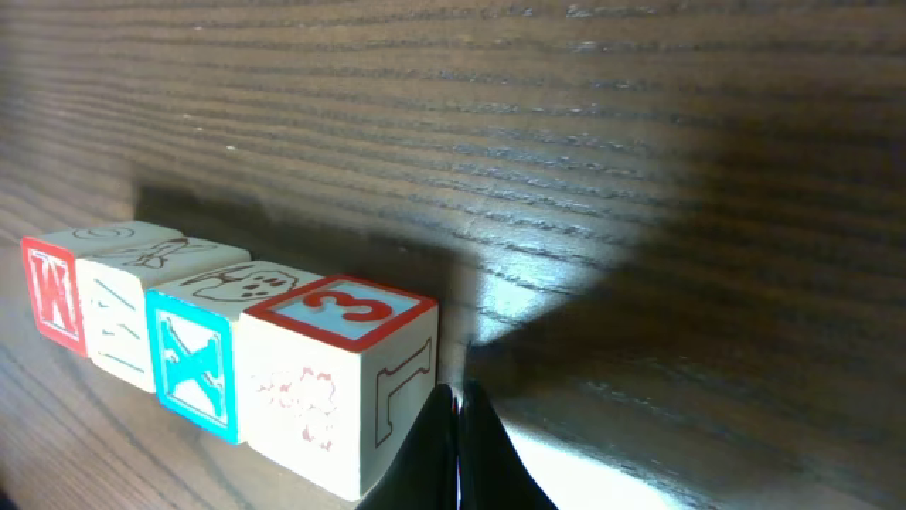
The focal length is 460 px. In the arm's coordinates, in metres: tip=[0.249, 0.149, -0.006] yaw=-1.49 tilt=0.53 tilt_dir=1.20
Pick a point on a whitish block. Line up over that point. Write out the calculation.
Whitish block: at (196, 305)
Where the gripper would land: (467, 401)
Gap right in the picture ≈ -0.048 m
Gap up in the picture ≈ 0.024 m
Picture right, in the arm's axes = (cos(yaw), sin(yaw)) = (cos(-1.49), sin(-1.49)) = (0.081, -0.997)
Picture up, in the arm's axes = (-sin(yaw), cos(yaw)) = (0.997, 0.081)
Move = gap right * picture right + gap up * picture up = -0.048 * (0.081, -0.997) + 0.024 * (0.997, 0.081) = (0.020, 0.050) m
New position = tip + move = (0.249, 0.149) + (0.020, 0.050) = (0.269, 0.199) m
Length of the move = sqrt(0.020^2 + 0.050^2) = 0.054 m
Lined up before moving (within 0.02 m)? 0.054 >= 0.02, so no
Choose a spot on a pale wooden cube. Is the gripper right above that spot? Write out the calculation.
Pale wooden cube: at (337, 339)
Where the gripper would land: (467, 401)
Gap right in the picture ≈ -0.012 m
Gap up in the picture ≈ 0.023 m
Picture right, in the arm's axes = (cos(yaw), sin(yaw)) = (cos(-1.49), sin(-1.49)) = (0.081, -0.997)
Picture up, in the arm's axes = (-sin(yaw), cos(yaw)) = (0.997, 0.081)
Move = gap right * picture right + gap up * picture up = -0.012 * (0.081, -0.997) + 0.023 * (0.997, 0.081) = (0.022, 0.014) m
New position = tip + move = (0.249, 0.149) + (0.022, 0.014) = (0.271, 0.163) m
Length of the move = sqrt(0.022^2 + 0.014^2) = 0.026 m
Lined up (within 0.02 m)? 0.026 >= 0.02, so no
